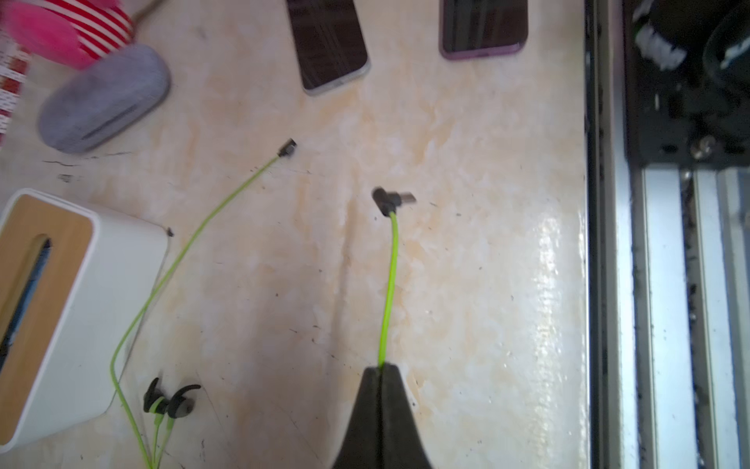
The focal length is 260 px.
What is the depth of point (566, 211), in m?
0.195
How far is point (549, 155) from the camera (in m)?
0.204
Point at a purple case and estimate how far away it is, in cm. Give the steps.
Pixel: (483, 28)
Edge pixels: (439, 30), (527, 30)
Size in the image = 527 - 439 = 88 px
Actual size: about 7.3 cm
Depth = focal length * actual size / size in the image = 260 * 7.3 / 88 = 21.6 cm
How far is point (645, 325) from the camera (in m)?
0.173
